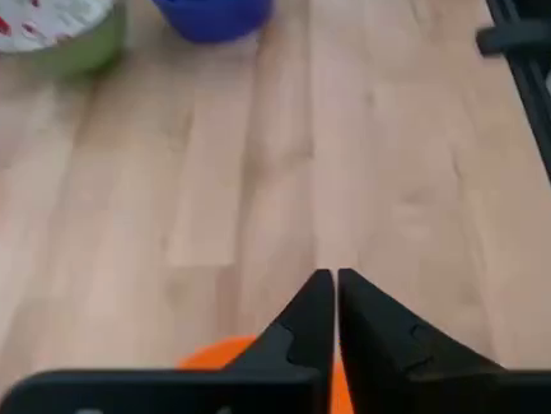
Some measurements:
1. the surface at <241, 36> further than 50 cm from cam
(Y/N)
N
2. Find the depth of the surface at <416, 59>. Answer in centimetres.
33.0 cm
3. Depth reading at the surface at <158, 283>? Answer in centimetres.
26.1 cm
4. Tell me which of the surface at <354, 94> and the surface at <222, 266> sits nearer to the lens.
the surface at <222, 266>
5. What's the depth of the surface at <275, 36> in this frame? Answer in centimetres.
36.8 cm
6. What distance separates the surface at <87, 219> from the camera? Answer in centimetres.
29.4 cm
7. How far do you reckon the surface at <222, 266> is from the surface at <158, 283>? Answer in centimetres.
4.1 cm
